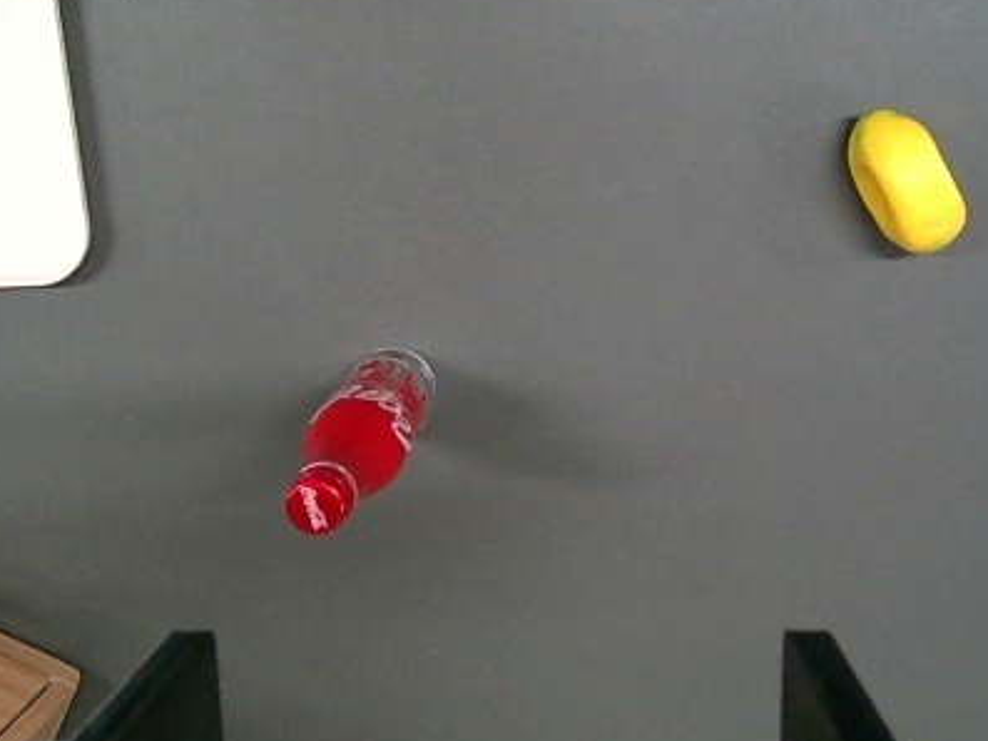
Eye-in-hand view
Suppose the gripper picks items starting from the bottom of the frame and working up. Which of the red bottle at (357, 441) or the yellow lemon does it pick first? the red bottle
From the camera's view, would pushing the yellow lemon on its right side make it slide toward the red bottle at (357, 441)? yes
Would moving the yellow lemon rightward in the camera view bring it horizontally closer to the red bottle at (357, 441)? no
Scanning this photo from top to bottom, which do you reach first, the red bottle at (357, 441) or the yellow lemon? the yellow lemon
